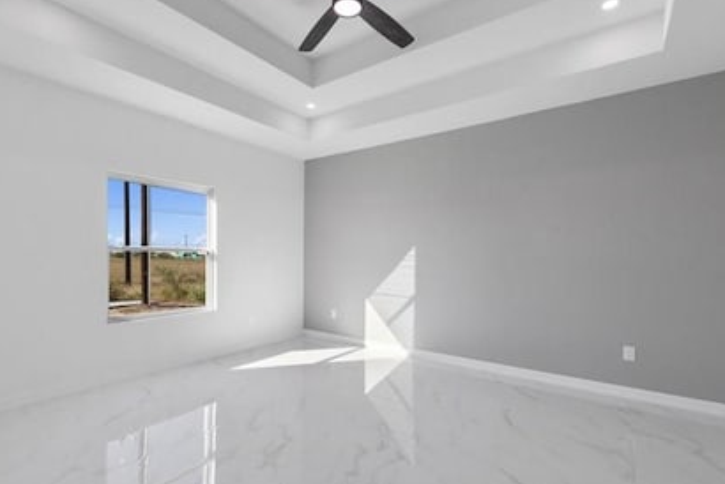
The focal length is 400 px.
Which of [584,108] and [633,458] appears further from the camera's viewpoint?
[584,108]

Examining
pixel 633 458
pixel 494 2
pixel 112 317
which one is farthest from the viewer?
pixel 112 317

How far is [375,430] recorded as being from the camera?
2.66m

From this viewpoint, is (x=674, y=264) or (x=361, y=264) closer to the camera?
(x=674, y=264)

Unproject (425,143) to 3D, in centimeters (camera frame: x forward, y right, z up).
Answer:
(458, 69, 110)

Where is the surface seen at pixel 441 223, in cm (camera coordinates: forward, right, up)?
(443, 85, 20)

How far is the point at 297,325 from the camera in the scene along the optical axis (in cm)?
548

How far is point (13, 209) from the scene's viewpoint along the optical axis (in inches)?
114

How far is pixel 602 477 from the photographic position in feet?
6.99

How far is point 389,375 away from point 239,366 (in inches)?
61.1

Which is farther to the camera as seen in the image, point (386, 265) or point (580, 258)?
point (386, 265)

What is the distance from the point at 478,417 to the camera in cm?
291

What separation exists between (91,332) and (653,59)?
15.9 feet

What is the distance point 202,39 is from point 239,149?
1.70 metres

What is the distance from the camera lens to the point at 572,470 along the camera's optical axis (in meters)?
2.20

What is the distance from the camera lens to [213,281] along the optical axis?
14.7ft

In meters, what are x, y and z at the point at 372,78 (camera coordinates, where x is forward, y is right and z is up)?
(3.67, 0.07, 1.47)

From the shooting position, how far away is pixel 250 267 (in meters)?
4.85

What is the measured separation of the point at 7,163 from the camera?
9.39 ft

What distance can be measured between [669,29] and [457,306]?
2.77 meters

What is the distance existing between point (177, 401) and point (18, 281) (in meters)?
1.49

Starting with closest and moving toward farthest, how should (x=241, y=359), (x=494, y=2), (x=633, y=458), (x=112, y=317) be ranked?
1. (x=633, y=458)
2. (x=494, y=2)
3. (x=112, y=317)
4. (x=241, y=359)

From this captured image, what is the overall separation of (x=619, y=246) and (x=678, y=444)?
5.05ft
